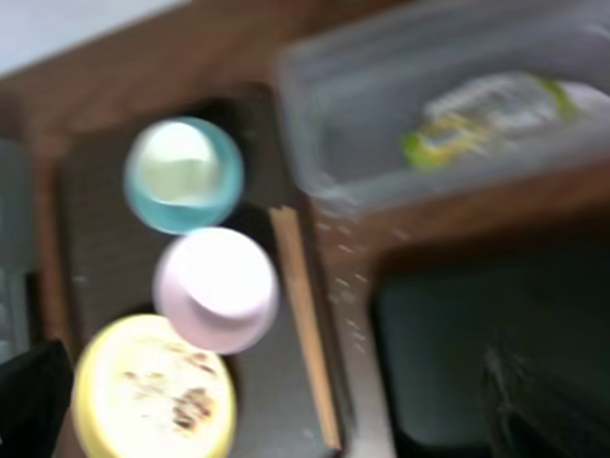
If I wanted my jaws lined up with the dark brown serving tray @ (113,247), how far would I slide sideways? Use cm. Left 19 cm.
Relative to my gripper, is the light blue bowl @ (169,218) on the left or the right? Left.
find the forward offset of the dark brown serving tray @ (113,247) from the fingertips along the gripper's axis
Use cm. 36 cm.
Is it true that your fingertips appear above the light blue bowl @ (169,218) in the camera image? No.
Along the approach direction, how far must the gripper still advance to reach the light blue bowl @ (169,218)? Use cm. 32 cm.
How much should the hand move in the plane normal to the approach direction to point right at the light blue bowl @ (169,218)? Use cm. Left 11 cm, down 10 cm.
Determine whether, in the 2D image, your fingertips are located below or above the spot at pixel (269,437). Above.
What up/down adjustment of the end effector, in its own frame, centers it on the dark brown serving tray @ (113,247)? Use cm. Down 15 cm.
